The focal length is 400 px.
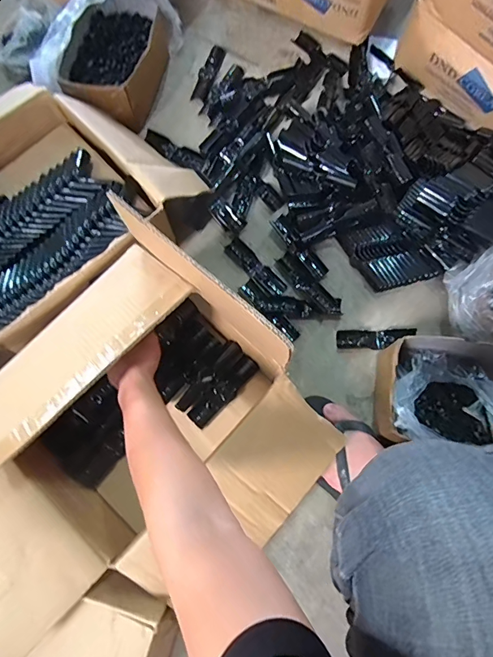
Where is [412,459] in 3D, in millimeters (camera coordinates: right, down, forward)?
(90, 71, 215)

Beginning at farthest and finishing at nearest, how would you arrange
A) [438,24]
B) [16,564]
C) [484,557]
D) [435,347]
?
1. [438,24]
2. [435,347]
3. [16,564]
4. [484,557]

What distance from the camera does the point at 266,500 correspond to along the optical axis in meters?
0.508

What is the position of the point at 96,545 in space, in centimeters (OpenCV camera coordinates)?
(-18.0, 26.1, 46.9)

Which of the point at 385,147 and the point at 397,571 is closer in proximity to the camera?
the point at 397,571

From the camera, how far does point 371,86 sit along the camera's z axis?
0.791 metres

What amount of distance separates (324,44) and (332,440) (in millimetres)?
784

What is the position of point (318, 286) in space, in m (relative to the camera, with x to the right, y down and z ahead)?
(0.119, -0.069, 0.673)

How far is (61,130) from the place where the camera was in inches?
26.57

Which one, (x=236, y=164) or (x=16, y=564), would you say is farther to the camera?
(x=236, y=164)

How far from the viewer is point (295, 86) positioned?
78.3cm

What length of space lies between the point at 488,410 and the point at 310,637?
0.509 metres

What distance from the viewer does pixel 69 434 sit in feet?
1.938

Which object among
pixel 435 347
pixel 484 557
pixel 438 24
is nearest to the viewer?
pixel 484 557

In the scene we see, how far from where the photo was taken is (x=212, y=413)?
610 millimetres

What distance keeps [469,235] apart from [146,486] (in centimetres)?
58.1

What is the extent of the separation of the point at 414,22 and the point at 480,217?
394 mm

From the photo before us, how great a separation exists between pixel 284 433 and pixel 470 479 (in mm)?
330

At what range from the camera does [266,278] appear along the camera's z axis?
2.263ft

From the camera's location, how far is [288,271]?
0.690 metres

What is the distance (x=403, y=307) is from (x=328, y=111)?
0.387 m

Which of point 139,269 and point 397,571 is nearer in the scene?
point 397,571

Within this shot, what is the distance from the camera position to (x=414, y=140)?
0.721m
